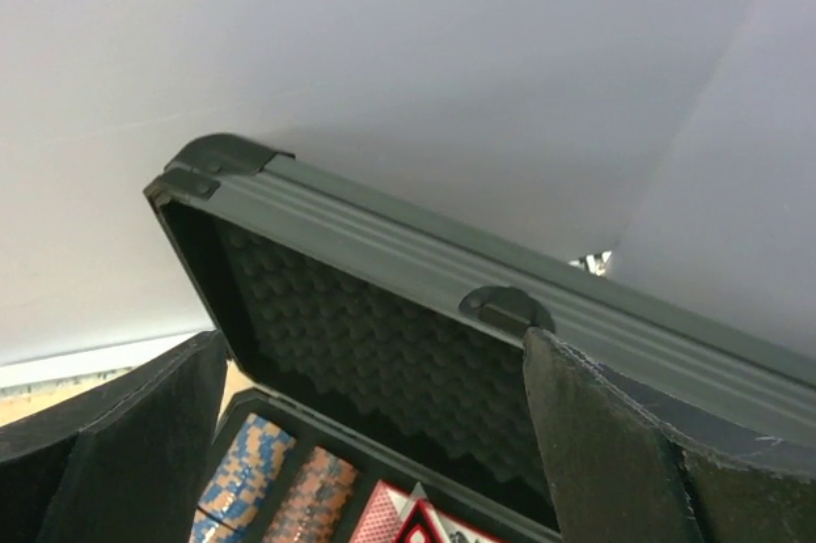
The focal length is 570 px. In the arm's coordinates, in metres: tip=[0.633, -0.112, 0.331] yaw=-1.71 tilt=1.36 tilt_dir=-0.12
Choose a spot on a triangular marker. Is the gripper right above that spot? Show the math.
Triangular marker: pixel (421, 541)
Where the gripper would land: (418, 514)
Error right in the picture ≈ 0.001 m
Error up in the picture ≈ -0.015 m
Picture right, in the arm's axes = (cos(yaw), sin(yaw)) = (cos(-1.71), sin(-1.71)) = (-0.139, -0.990)
Picture up, in the arm's axes = (-sin(yaw), cos(yaw)) = (0.990, -0.139)
Move = error right × picture right + error up × picture up = 0.001 × (-0.139, -0.990) + (-0.015) × (0.990, -0.139) = (-0.015, 0.001) m
New position = tip + move = (0.633, -0.112) + (-0.015, 0.001) = (0.618, -0.111) m
Length of the move = √((-0.015)² + 0.001²) = 0.015 m
Lined up (within 0.02 m)? 0.015 < 0.02, so yes
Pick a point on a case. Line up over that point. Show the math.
Case: pixel (375, 304)
Where the gripper would land: (418, 514)
Error right in the picture ≈ -0.011 m
Error up in the picture ≈ 0.079 m
Picture right, in the arm's axes = (cos(yaw), sin(yaw)) = (cos(-1.71), sin(-1.71)) = (-0.139, -0.990)
Picture up, in the arm's axes = (-sin(yaw), cos(yaw)) = (0.990, -0.139)
Move = error right × picture right + error up × picture up = -0.011 × (-0.139, -0.990) + 0.079 × (0.990, -0.139) = (0.080, 0.000) m
New position = tip + move = (0.633, -0.112) + (0.080, 0.000) = (0.713, -0.112) m
Length of the move = √(0.080² + 0.000²) = 0.080 m
Lined up before the move (within 0.02 m)? 0.080 ≥ 0.02, so no
